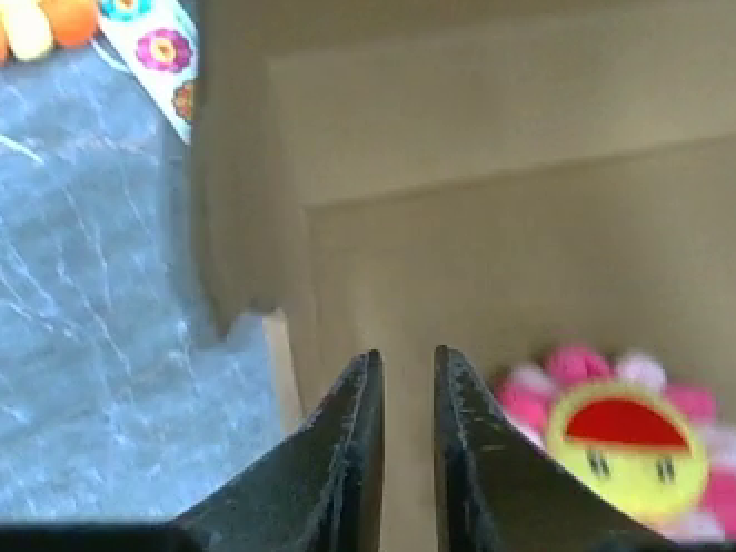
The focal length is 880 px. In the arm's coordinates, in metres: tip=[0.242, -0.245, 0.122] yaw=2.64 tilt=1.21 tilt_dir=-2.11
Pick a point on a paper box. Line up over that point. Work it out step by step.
Paper box: at (510, 74)
Going straight down, the gripper lands at: (375, 451)
Error right in the picture ≈ 0.031 m
Error up in the picture ≈ 0.091 m
Picture right, in the arm's axes = (cos(yaw), sin(yaw)) = (cos(2.64), sin(2.64)) = (-0.877, 0.481)
Picture up, in the arm's axes = (-sin(yaw), cos(yaw)) = (-0.481, -0.877)
Move = error right × picture right + error up × picture up = 0.031 × (-0.877, 0.481) + 0.091 × (-0.481, -0.877) = (-0.071, -0.065) m
New position = tip + move = (0.242, -0.245) + (-0.071, -0.065) = (0.171, -0.310) m
Length of the move = √((-0.071)² + (-0.065)²) = 0.096 m
Already lined up (within 0.02 m)? 0.096 ≥ 0.02, so no
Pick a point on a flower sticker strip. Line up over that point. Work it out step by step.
Flower sticker strip: at (145, 23)
Going straight down, the gripper lands at: (375, 451)
Error right in the picture ≈ -0.077 m
Error up in the picture ≈ 0.134 m
Picture right, in the arm's axes = (cos(yaw), sin(yaw)) = (cos(2.64), sin(2.64)) = (-0.877, 0.481)
Picture up, in the arm's axes = (-sin(yaw), cos(yaw)) = (-0.481, -0.877)
Move = error right × picture right + error up × picture up = -0.077 × (-0.877, 0.481) + 0.134 × (-0.481, -0.877) = (0.003, -0.155) m
New position = tip + move = (0.242, -0.245) + (0.003, -0.155) = (0.245, -0.400) m
Length of the move = √(0.003² + (-0.155)²) = 0.155 m
Already lined up (within 0.02 m)? 0.155 ≥ 0.02, so no
